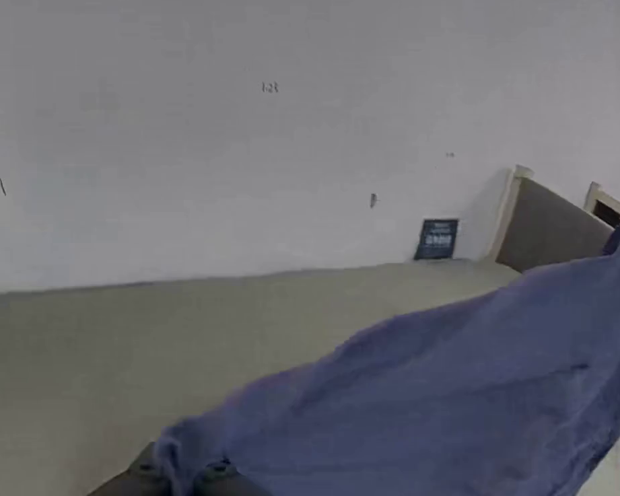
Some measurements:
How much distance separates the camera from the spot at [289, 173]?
Its depth is about 96 cm.

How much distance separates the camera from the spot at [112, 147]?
Its depth is about 74 cm.

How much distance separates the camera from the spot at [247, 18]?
Its depth is about 75 cm.

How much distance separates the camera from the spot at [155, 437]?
Its depth is about 50 cm.

